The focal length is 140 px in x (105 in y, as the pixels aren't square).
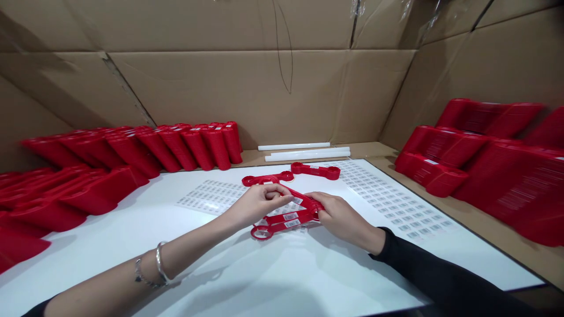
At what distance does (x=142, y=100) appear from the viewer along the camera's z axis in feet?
1.589

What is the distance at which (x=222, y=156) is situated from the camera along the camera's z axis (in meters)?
0.470

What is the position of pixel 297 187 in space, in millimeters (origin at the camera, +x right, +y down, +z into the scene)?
(29, 113, 391)

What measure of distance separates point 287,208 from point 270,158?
258mm

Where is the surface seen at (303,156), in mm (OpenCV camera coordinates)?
(63, -3, 540)

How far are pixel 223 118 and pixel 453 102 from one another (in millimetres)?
700

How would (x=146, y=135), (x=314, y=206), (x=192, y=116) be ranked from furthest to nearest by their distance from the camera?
(x=192, y=116), (x=146, y=135), (x=314, y=206)

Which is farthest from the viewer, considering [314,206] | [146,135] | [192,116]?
[192,116]

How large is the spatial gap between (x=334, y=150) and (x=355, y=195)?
268 mm

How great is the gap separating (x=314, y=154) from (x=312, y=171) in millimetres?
129

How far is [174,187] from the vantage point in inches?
16.09

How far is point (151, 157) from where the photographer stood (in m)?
0.459

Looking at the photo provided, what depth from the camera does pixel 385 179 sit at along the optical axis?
0.415 metres

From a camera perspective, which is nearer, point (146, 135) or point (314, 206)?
point (314, 206)

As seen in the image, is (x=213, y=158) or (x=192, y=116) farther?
(x=192, y=116)

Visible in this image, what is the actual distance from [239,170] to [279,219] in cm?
28.5

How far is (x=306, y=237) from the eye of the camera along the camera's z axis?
0.259 m

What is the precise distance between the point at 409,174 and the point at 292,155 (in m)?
0.369

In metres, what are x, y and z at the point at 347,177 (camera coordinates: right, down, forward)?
(0.183, 0.084, 0.431)

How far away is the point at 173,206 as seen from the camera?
340 mm

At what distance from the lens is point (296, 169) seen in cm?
44.9

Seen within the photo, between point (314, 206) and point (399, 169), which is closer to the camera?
point (314, 206)

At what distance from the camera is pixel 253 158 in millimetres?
591
